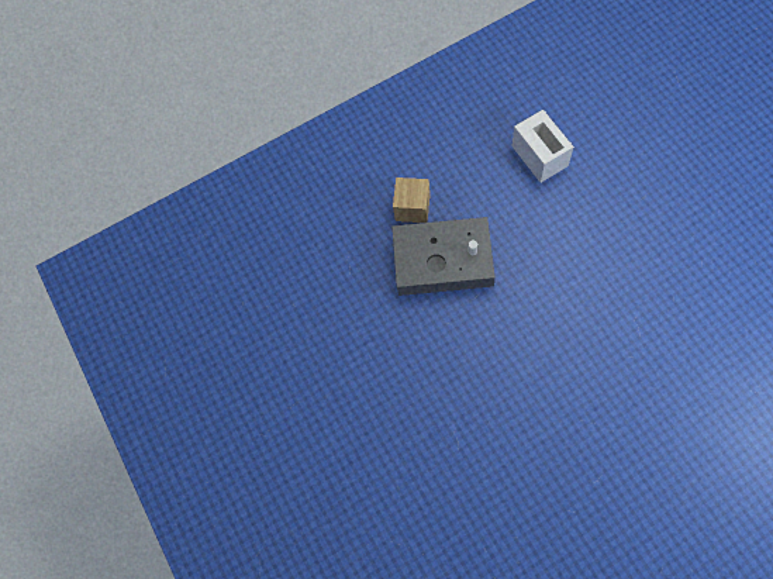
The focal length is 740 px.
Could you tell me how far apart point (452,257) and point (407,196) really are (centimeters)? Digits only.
10.7
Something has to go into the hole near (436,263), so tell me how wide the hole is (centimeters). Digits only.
2.7
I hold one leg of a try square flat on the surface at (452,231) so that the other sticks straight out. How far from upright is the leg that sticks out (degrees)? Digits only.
0
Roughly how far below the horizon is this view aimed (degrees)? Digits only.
70
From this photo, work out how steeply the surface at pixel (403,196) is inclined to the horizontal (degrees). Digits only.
0
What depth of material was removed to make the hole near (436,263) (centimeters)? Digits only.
0.8
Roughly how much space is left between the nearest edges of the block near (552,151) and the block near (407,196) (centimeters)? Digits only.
14.4
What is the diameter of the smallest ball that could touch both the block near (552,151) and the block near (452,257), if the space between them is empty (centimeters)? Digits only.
10.6
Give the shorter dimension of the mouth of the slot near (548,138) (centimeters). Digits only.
1.9
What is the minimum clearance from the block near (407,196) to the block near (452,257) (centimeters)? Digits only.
1.5
